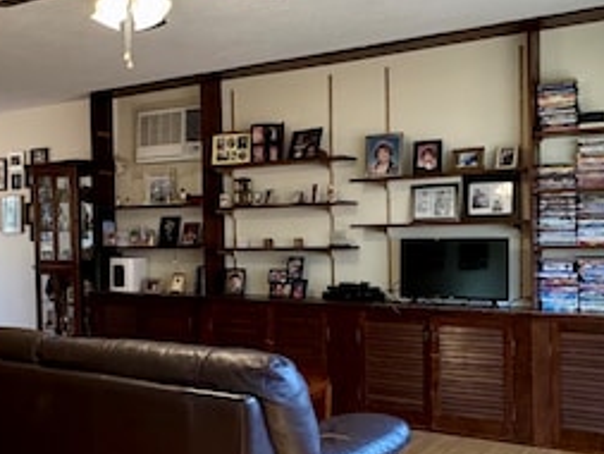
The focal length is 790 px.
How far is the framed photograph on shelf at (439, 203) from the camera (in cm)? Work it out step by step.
Endpoints: (409, 201), (463, 201)
Real size: about 32.9 cm
Size in the image = 463 - 409 = 54 px
Distance from the camera = focal length * real size / size in the image = 790 * 32.9 / 54 = 481.3 cm
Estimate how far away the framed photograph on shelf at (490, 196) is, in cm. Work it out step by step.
Endpoints: (464, 199), (515, 199)
Real size: about 30.0 cm
Size in the image = 515 - 464 = 51 px
Distance from the camera = focal length * real size / size in the image = 790 * 30.0 / 51 = 464.7 cm
